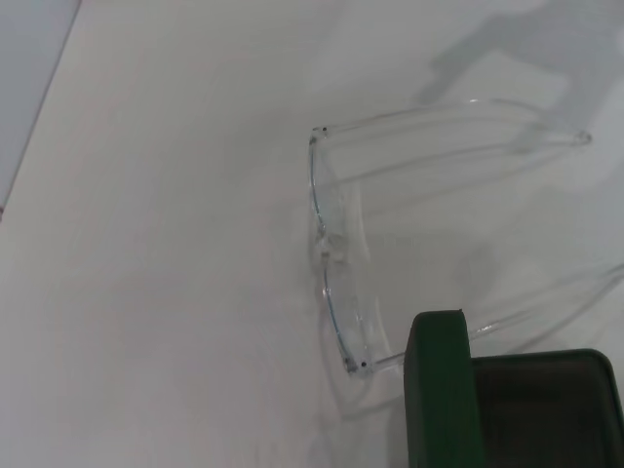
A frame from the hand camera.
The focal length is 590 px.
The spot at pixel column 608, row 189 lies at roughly 11.7 in from the camera.
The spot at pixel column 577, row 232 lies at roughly 11.4 in from the camera.
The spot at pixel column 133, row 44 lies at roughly 19.8 in from the camera.
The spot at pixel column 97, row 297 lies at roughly 14.9 in from the camera.
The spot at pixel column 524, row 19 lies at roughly 14.5 in from the camera.
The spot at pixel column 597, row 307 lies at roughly 10.7 in from the camera.
